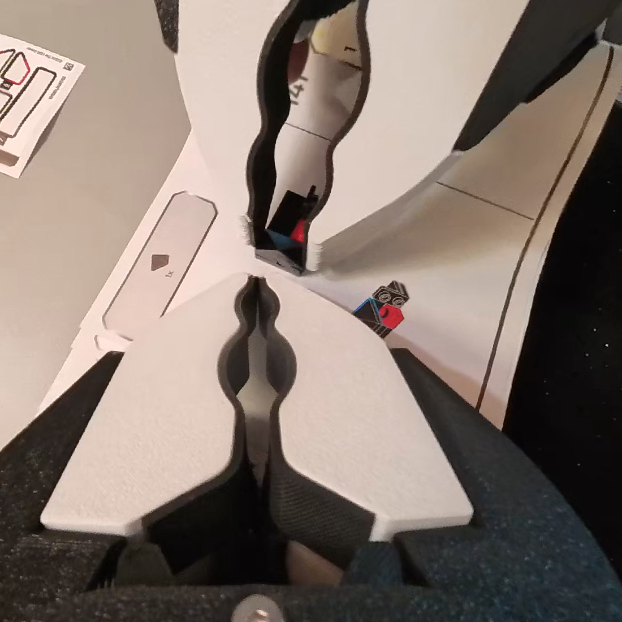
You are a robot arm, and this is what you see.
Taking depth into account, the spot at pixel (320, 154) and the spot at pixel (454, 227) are 5 cm apart.
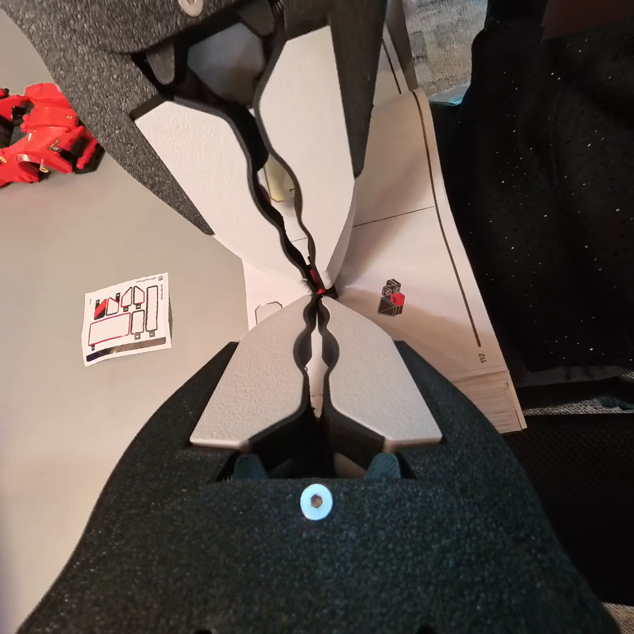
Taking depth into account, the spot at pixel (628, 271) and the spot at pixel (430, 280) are 11 cm apart.
